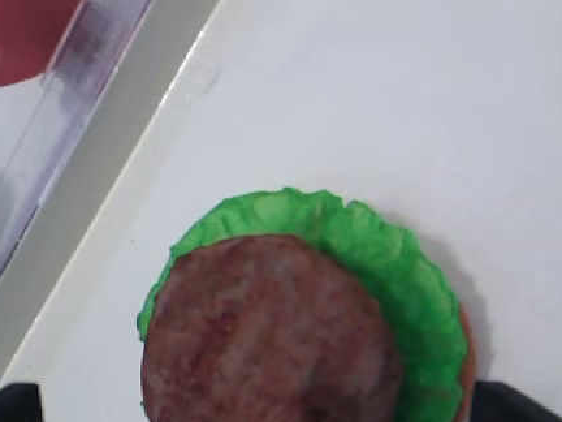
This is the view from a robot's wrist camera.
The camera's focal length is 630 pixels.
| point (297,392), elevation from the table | 4.7 centimetres |
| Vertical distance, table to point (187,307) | 4.9 centimetres |
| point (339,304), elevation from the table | 4.3 centimetres |
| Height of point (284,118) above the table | 0.0 centimetres |
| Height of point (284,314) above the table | 4.7 centimetres |
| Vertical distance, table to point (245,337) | 4.8 centimetres |
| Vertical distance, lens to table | 21.5 centimetres |
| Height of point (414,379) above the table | 2.2 centimetres |
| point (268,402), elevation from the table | 4.8 centimetres |
